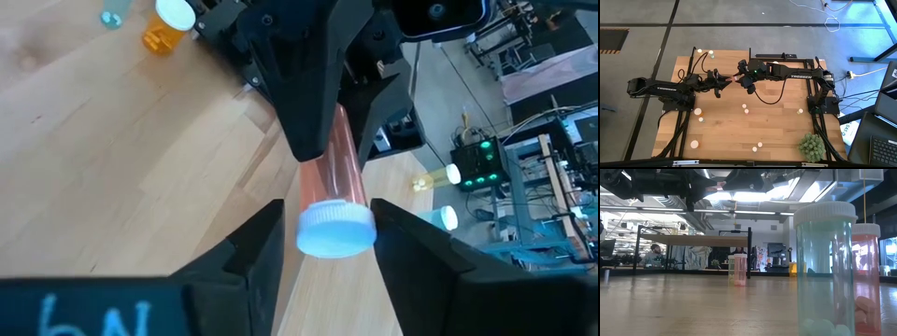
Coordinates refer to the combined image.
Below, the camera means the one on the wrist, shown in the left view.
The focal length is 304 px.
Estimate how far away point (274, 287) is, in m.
0.092
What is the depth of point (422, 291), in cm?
7.1
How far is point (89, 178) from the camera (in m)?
0.298
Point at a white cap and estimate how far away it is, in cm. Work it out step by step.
Pixel: (336, 230)
Edge pixels: (297, 228), (375, 228)
Apparent size = 375 - 297 = 78 px
Actual size ≈ 2.6 cm
Distance = focal length × actual size / apparent size = 304 × 2.6 / 78 = 10.1 cm
